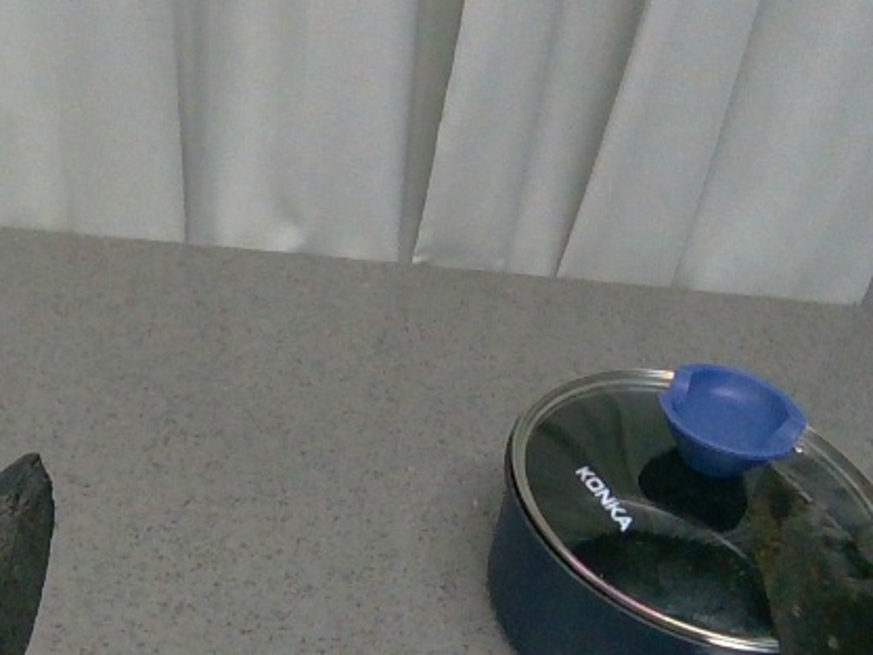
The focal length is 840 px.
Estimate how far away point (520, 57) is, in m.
0.612
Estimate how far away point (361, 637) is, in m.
0.404
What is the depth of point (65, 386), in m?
0.552
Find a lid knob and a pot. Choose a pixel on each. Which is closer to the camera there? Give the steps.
Lid knob: at (733, 423), depth ~ 36.4 cm
Pot: at (627, 593), depth ~ 33.0 cm
Compare the depths: 33.0 < 36.4
Closer to the camera: pot
